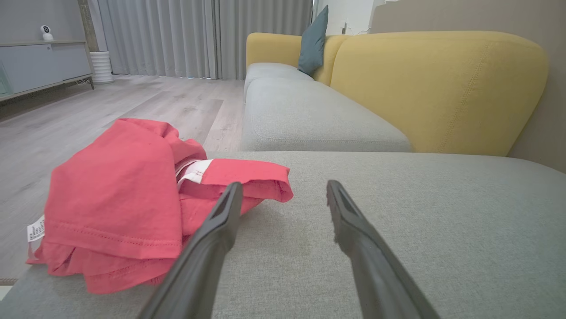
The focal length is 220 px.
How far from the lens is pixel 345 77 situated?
1.353 meters

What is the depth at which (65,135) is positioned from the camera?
1.294 m

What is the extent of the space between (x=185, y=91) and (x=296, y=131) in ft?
7.632

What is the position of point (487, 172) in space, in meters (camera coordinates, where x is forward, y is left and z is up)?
(0.441, -0.432, -0.006)

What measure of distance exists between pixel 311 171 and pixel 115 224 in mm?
291

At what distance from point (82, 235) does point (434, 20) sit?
1.471 metres

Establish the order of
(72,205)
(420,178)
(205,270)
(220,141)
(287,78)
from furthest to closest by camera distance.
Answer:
(287,78) > (220,141) > (420,178) > (72,205) > (205,270)

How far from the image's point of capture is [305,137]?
2.145 ft

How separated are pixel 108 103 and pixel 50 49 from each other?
2.080 ft

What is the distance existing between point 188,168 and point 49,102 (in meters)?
2.621

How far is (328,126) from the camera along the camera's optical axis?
69.9 cm

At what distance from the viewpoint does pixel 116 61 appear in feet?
10.365

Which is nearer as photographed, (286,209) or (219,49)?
(286,209)

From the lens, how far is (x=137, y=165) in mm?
219

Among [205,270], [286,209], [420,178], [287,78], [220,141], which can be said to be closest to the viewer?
[205,270]

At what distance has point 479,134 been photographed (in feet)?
2.105

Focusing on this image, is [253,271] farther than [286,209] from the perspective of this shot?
No

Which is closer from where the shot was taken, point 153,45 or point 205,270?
point 205,270

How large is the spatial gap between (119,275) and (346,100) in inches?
41.71

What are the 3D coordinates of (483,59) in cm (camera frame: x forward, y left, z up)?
(56.3, -54.7, 30.0)

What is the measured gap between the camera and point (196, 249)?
0.068 metres

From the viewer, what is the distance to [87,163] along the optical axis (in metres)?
0.220

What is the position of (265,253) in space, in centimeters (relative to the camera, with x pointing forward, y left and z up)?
(23.6, 2.0, -9.2)
